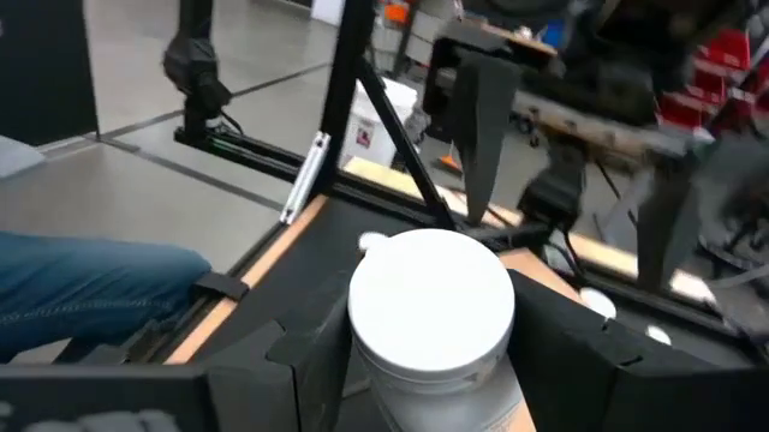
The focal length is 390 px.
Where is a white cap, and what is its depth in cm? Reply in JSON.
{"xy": [430, 306], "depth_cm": 8.8}
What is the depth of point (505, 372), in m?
0.095
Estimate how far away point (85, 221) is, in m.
1.601
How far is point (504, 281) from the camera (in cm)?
9.0
